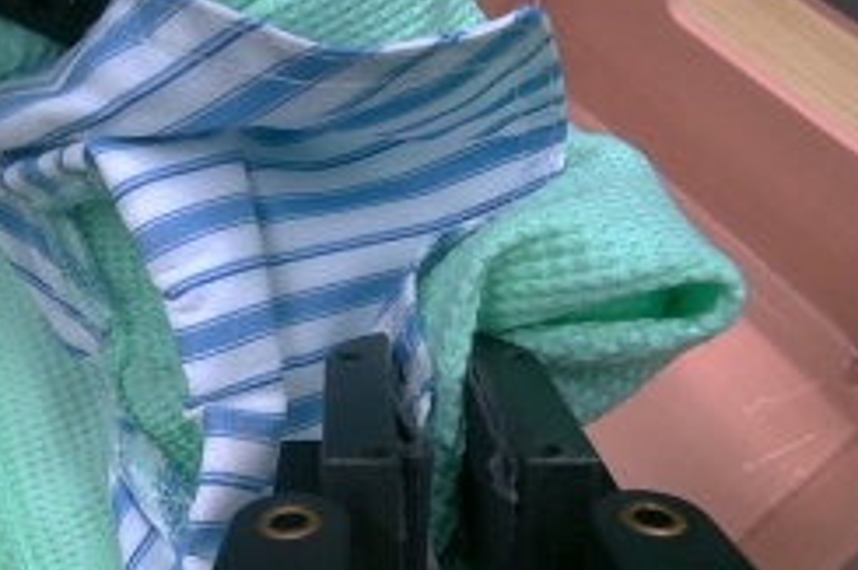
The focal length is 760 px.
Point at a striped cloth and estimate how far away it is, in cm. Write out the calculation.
Position in the image: (299, 162)
Edge pixels: (108, 8), (421, 424)
Size in the image = √((421 − 108)² + (424 − 8)²) = 521 px
Actual size ≈ 6.2 cm
Distance = focal length × actual size ÷ size in the image = 760 × 6.2 ÷ 521 = 9.0 cm
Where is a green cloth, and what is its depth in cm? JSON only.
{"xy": [590, 278], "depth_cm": 8.8}
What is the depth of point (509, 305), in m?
0.09
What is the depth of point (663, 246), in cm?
8.8
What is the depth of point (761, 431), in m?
0.21
